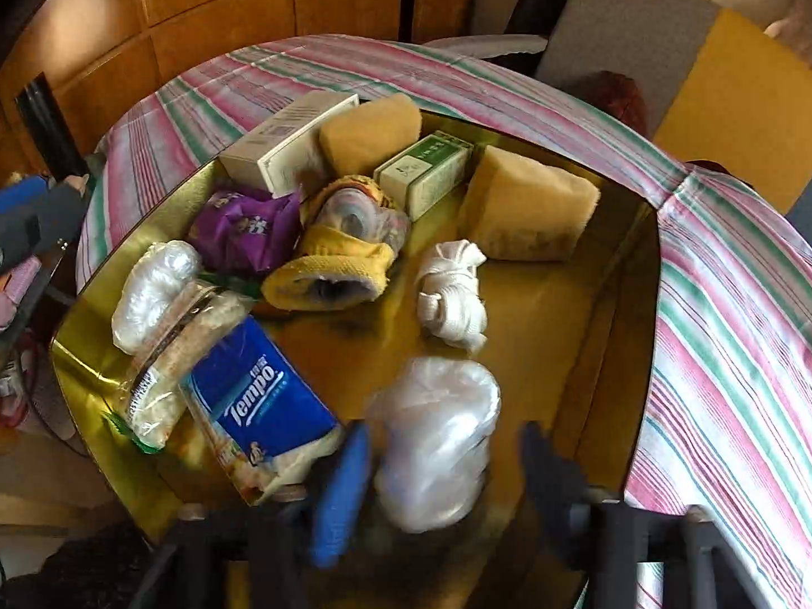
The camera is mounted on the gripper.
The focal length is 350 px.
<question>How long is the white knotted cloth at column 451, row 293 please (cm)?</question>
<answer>around 5.1 cm</answer>
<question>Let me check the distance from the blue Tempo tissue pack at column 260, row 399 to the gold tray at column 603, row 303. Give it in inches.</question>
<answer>~7.6 in</answer>
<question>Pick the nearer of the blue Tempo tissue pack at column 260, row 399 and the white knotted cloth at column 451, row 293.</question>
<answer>The nearer one is the blue Tempo tissue pack.</answer>
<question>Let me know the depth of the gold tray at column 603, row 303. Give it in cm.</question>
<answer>The camera is 19.9 cm from the gold tray at column 603, row 303.</answer>
